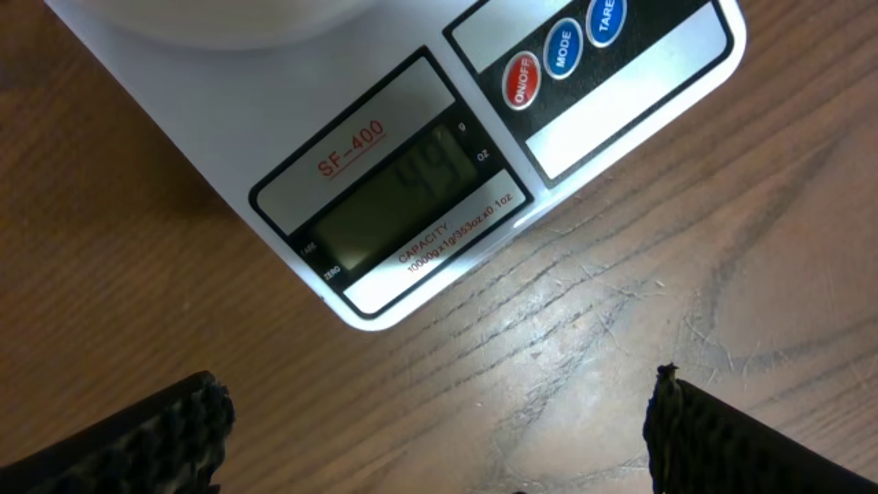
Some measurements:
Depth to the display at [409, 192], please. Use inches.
5.3 inches
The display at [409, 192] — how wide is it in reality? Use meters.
0.021 meters
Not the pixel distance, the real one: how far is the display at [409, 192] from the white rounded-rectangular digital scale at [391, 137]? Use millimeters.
17 millimeters
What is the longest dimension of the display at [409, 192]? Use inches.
2.0 inches
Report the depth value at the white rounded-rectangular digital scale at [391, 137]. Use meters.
0.130 meters
